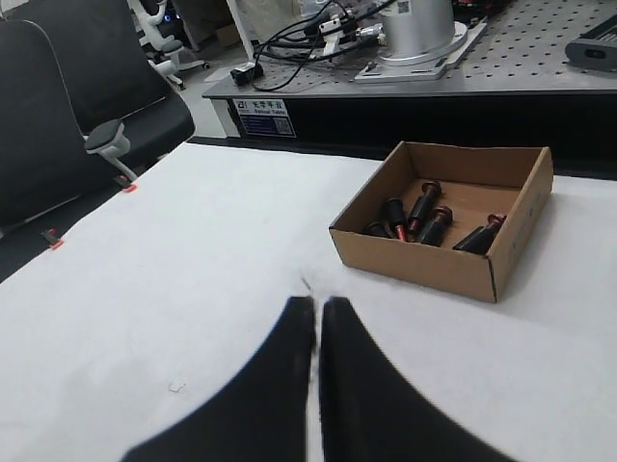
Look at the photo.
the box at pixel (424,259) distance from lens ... 38.6 cm
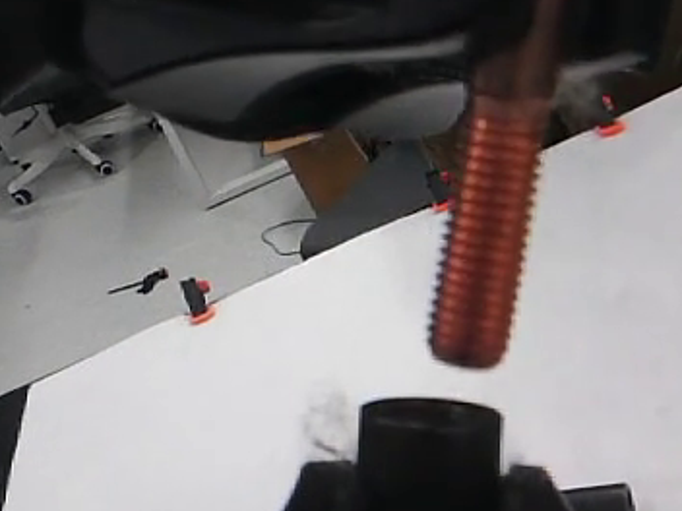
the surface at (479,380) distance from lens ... 49.9 cm
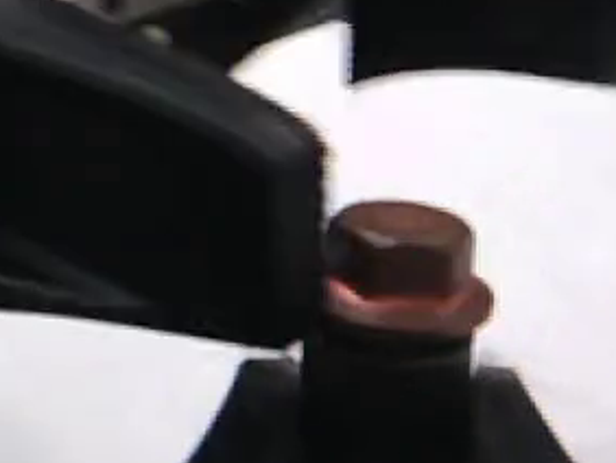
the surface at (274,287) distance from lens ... 9.3 cm
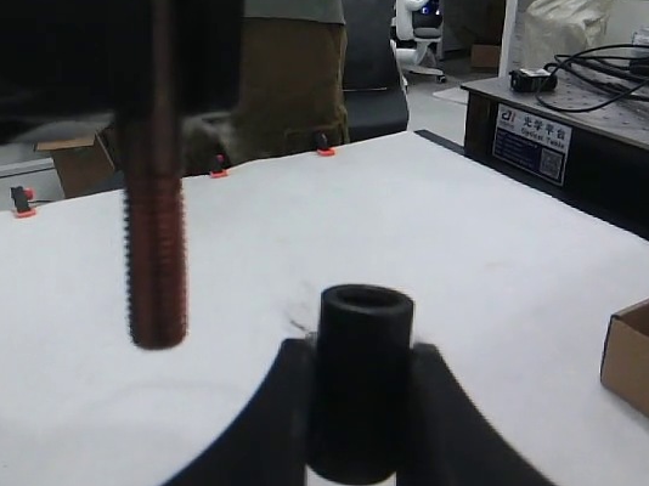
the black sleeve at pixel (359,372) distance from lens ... 10.5 cm
